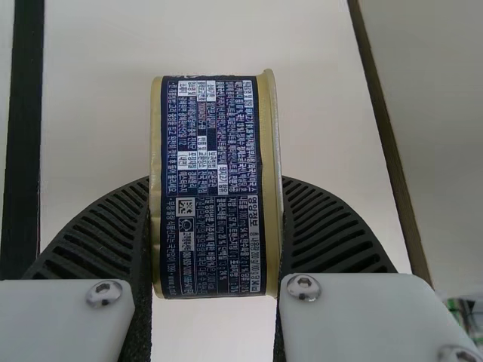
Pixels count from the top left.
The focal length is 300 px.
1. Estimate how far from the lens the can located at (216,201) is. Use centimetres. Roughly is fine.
10cm.
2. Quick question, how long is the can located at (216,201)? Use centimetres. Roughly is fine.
8cm.
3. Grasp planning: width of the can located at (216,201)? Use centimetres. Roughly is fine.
5cm.
